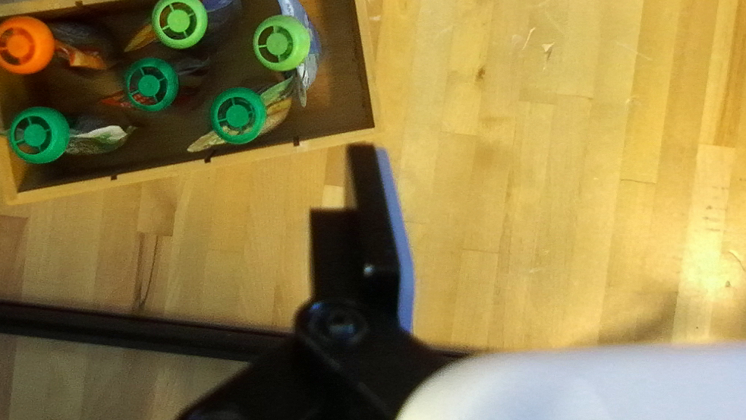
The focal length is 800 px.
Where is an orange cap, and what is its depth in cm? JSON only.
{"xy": [23, 44], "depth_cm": 44.7}
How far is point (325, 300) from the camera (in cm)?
11.0
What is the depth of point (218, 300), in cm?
62.6
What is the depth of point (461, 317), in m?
0.623
